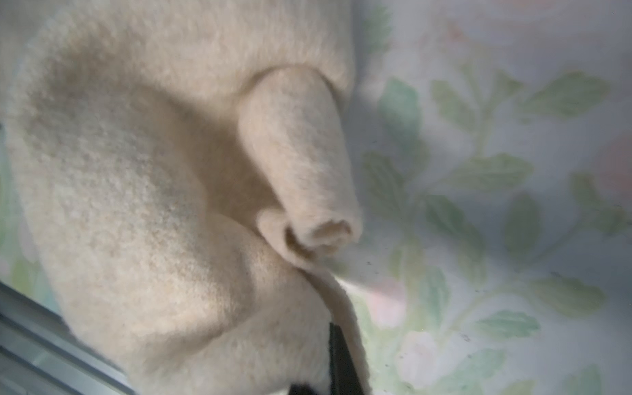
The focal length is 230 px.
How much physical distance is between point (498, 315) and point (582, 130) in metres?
0.141

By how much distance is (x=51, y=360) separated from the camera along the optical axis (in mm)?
228

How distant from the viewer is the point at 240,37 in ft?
0.353

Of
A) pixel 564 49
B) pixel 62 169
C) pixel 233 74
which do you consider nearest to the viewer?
pixel 62 169

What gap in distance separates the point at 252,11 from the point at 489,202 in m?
0.193

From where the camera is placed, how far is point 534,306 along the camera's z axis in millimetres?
172

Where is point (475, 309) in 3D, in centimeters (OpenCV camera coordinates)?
(12.5, 8.2, 17.7)

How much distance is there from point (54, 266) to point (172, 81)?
89 mm

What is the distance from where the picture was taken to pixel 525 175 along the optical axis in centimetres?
17.0

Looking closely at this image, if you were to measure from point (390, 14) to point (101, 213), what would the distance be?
21.6cm

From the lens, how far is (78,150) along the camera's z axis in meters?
0.090

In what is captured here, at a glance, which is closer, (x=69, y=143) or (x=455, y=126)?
(x=69, y=143)

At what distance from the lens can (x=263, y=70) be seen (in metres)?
0.116

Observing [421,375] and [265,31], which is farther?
[421,375]

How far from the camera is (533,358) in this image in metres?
0.173

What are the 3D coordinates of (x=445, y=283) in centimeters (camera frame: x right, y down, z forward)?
(10.3, 6.3, 17.9)

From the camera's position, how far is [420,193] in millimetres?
180

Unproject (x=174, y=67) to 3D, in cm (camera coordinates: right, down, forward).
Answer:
(-6.7, -5.7, 11.1)

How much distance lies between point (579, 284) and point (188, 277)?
0.857 ft

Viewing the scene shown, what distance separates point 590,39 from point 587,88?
0.105 ft

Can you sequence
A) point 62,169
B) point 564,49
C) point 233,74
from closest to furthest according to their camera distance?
point 62,169
point 233,74
point 564,49

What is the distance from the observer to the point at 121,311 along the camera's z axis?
0.094m

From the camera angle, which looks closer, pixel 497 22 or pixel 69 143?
pixel 69 143
